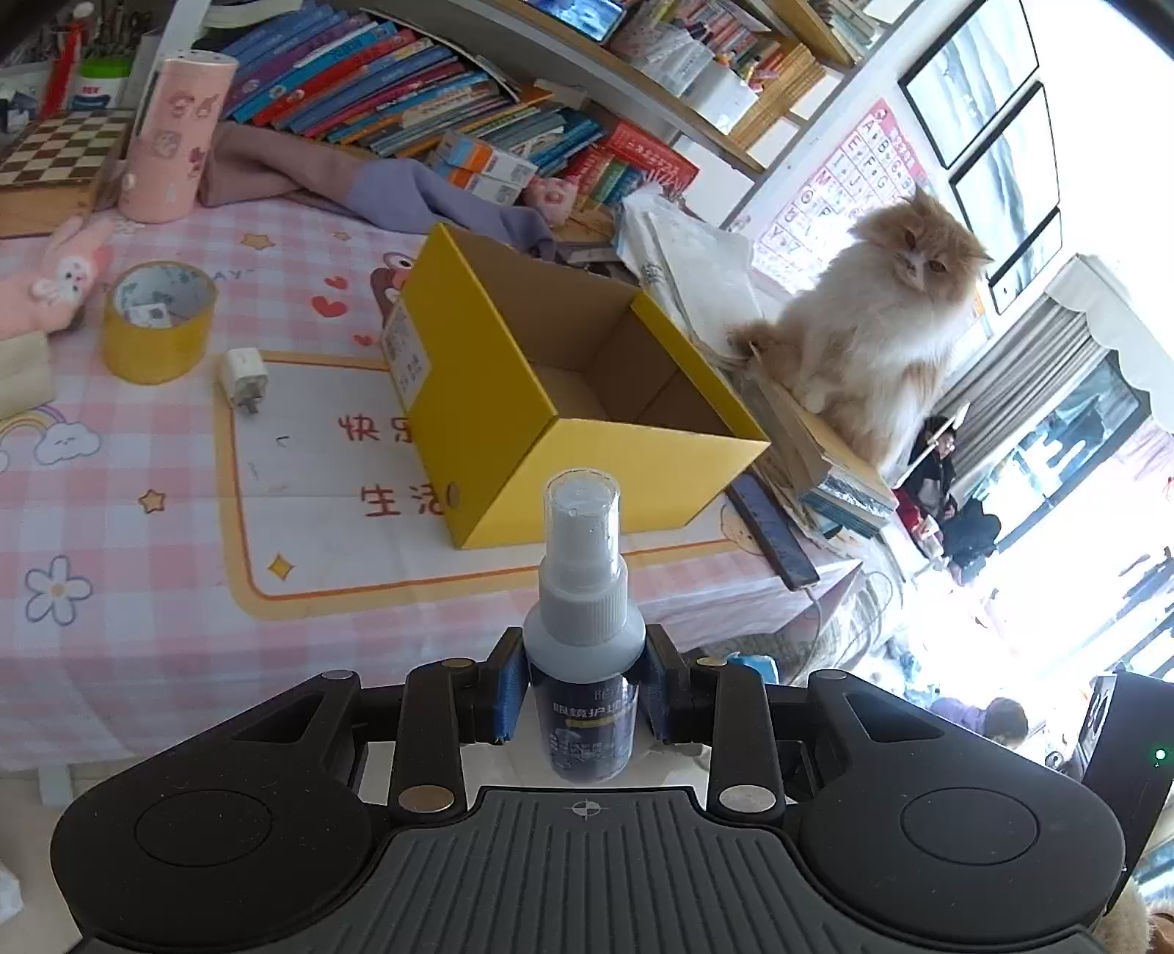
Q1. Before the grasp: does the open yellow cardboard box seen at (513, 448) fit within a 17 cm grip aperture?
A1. no

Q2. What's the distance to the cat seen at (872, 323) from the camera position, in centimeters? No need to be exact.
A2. Close to 55 cm.

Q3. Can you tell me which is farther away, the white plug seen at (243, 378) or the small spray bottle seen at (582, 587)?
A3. The white plug is deeper.

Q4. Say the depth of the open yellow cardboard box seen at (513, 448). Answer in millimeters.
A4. 292 mm, roughly.

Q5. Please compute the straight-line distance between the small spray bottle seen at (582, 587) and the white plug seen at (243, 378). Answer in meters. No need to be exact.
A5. I'd say 0.29 m.

